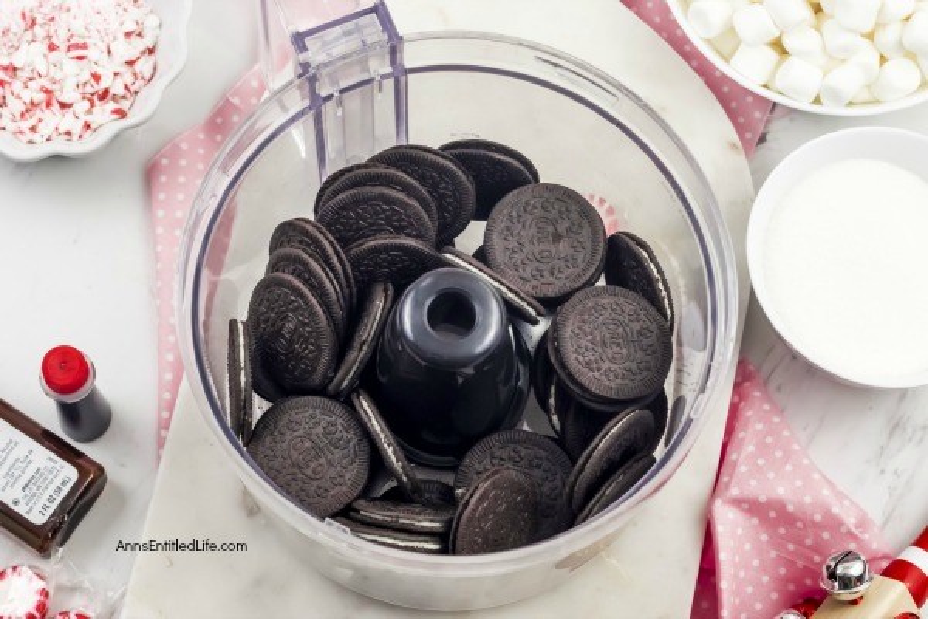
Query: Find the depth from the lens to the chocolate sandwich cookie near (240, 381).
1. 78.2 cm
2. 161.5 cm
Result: 1
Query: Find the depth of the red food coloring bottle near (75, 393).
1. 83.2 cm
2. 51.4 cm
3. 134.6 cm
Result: 1
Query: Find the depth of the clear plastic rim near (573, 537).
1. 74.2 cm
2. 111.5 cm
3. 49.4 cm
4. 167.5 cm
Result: 1
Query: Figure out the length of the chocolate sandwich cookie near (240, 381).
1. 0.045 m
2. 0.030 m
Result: 1
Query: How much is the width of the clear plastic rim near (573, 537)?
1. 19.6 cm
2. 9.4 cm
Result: 1
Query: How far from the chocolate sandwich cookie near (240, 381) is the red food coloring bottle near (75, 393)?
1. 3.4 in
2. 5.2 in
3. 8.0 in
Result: 1
